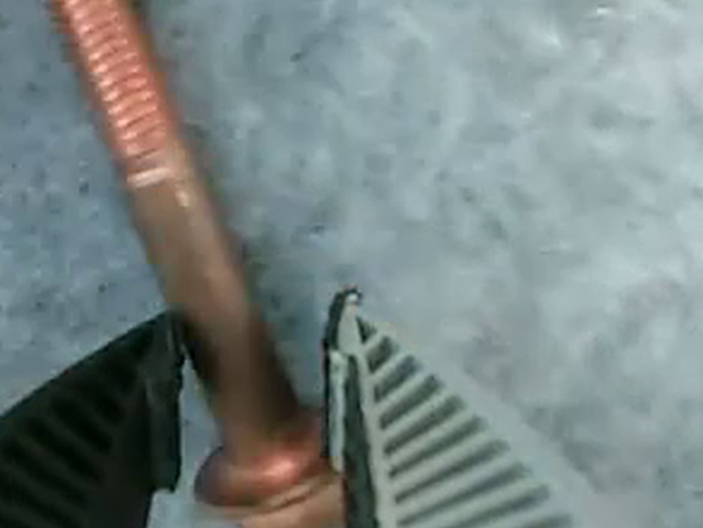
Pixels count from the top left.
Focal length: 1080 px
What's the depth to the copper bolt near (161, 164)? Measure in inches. 4.7 in
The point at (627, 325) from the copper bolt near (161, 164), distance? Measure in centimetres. 6.0 cm
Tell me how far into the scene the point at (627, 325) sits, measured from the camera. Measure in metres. 0.137 m
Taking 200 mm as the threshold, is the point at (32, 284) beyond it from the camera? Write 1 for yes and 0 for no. 0
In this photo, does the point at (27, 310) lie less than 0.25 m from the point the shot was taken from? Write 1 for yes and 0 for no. 1
